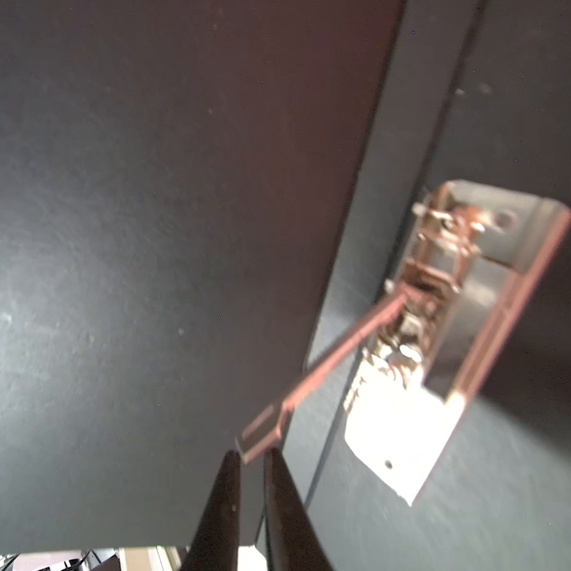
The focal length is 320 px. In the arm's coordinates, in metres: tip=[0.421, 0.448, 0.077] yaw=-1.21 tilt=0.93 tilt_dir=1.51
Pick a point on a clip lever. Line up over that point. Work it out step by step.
Clip lever: pixel (332, 360)
Spot straight below the gripper: (348, 405)
Gap right in the picture ≈ 0.002 m
Gap up in the picture ≈ 0.022 m
Picture right, in the arm's axes = (cos(yaw), sin(yaw)) = (cos(-1.21), sin(-1.21)) = (0.353, -0.936)
Picture up, in the arm's axes = (-sin(yaw), cos(yaw)) = (0.936, 0.353)
Move = gap right × picture right + gap up × picture up = 0.002 × (0.353, -0.936) + 0.022 × (0.936, 0.353) = (0.021, 0.006) m
Target = tip + move = (0.421, 0.448) + (0.021, 0.006) = (0.442, 0.454) m
Distance to move = √(0.021² + 0.006²) = 0.022 m
Lined up before moving (within 0.02 m)? 0.022 ≥ 0.02, so no
